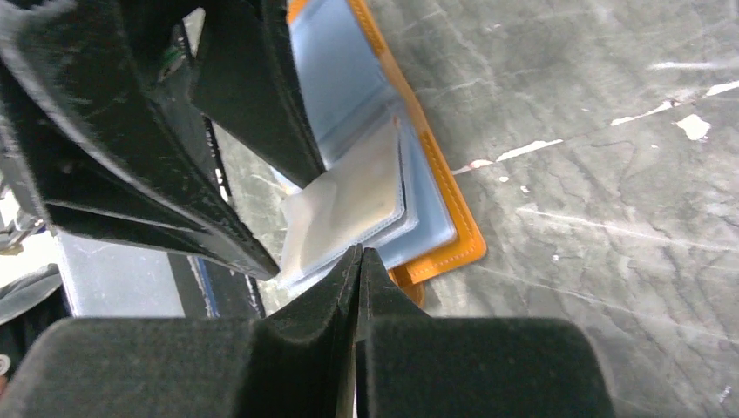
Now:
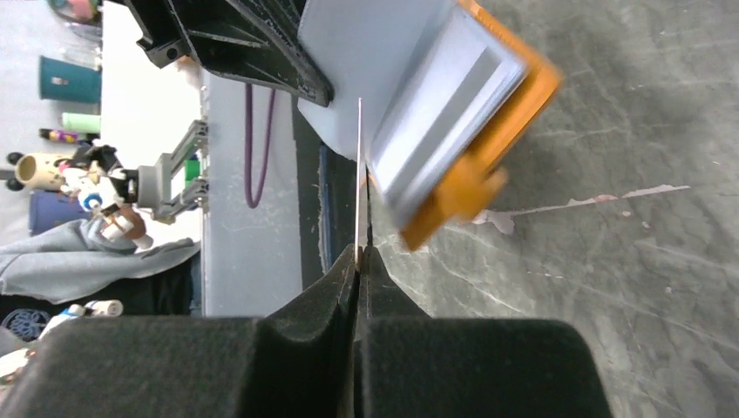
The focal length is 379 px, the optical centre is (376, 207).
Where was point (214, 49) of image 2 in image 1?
moved
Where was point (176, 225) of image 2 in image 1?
[25, 253]
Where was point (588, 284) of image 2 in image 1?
[477, 263]
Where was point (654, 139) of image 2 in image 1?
[519, 89]
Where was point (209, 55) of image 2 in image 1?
moved
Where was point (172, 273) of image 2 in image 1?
[36, 311]
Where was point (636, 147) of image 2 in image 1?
[503, 100]
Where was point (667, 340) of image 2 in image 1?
[561, 312]
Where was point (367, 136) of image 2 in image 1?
moved
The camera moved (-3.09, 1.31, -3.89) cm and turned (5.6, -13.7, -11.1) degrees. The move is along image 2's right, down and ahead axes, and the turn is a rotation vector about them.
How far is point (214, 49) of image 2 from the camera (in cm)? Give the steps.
Match in image 1: it moved, so can't triangulate
Depth ~ 20.1 cm
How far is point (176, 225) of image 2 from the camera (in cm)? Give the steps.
Match in image 1: (25, 253)
Lens distortion: small
Without the rotation = (25, 253) rotated by (-5.6, 13.7, 11.1) degrees = (158, 230)
Shift in x = 158 - 176 = -18 px
Pixels from centre = 158 - 376 = -218 px
Depth = (focal length * move right - pixels from centre * move ahead) / shift = (379 * (-3.09) - (-218) * (-3.89)) / (-18) = (-1171.11 - 848.02) / (-18) = -2019.13 / (-18) = 112.2 cm
